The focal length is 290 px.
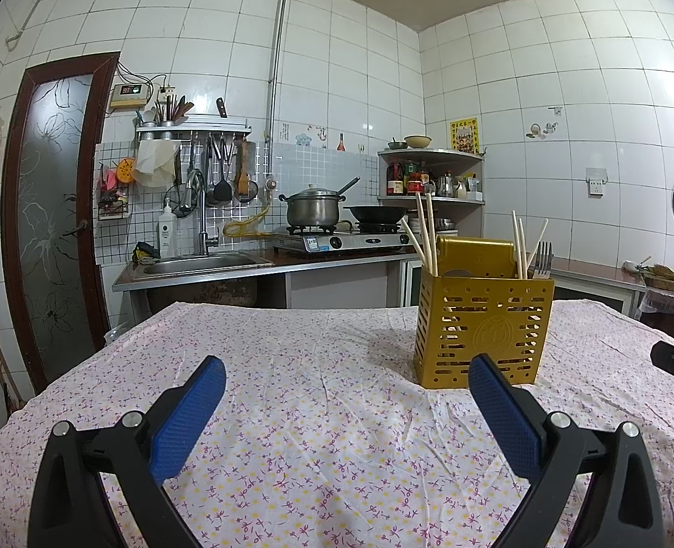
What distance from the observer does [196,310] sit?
0.532 m

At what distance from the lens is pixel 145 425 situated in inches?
2.35

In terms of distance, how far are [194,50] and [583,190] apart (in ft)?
7.870

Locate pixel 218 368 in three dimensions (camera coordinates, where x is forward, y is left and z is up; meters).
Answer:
(0.102, 0.045, -0.036)

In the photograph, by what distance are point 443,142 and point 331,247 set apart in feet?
5.043

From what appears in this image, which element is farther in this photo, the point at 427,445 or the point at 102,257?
the point at 102,257

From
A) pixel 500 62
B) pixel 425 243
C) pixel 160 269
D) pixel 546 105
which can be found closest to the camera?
pixel 425 243

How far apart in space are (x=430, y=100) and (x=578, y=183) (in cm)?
141.2

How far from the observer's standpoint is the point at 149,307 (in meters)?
0.855

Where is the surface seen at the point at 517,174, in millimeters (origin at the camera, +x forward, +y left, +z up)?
(1627, -1202, 668)

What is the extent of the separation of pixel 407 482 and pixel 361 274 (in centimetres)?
117.7

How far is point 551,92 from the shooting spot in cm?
126.1

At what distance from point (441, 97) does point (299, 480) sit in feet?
8.486

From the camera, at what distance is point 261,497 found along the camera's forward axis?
158 mm

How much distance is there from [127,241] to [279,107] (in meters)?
1.118

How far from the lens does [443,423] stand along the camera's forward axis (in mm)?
240

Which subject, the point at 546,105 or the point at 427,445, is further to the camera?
the point at 546,105

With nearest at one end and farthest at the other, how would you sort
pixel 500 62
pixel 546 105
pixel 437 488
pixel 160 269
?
pixel 437 488, pixel 160 269, pixel 546 105, pixel 500 62

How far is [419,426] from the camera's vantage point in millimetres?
239

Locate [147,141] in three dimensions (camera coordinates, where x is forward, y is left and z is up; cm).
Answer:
(103.5, 86.3, 60.0)

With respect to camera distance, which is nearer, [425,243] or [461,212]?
[425,243]

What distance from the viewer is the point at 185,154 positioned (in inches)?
49.20

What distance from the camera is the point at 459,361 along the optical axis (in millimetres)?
296
